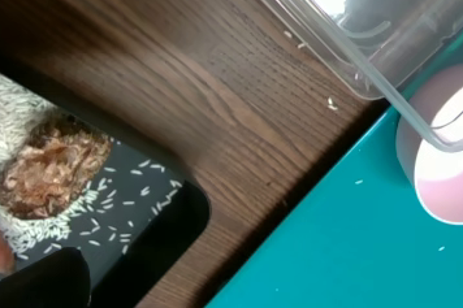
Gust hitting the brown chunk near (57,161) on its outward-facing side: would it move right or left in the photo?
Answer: right
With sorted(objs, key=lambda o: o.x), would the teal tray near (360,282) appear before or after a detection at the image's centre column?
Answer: after
